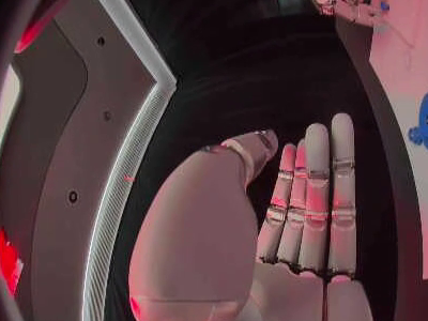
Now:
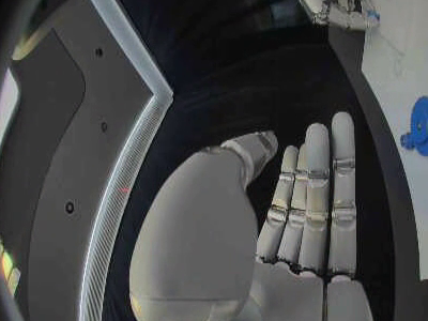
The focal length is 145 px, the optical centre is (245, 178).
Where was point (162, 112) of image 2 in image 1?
[165, 100]
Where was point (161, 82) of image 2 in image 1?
[163, 70]
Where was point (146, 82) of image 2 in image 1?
[148, 71]
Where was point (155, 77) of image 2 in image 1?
[158, 65]
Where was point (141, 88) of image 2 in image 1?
[144, 76]
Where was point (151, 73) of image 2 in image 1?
[154, 61]
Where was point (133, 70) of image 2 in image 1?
[136, 58]
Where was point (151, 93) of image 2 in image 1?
[154, 81]
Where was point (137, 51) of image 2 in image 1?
[140, 40]
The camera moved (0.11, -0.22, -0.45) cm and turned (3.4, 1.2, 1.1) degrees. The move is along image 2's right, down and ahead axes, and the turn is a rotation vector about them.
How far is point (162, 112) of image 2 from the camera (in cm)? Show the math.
In image 1: (165, 100)
Lens distortion: too large to triangulate
Estimated depth ≈ 139.5 cm
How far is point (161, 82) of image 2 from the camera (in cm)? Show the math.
In image 1: (163, 70)
Lens distortion: too large to triangulate
Estimated depth ≈ 141.5 cm
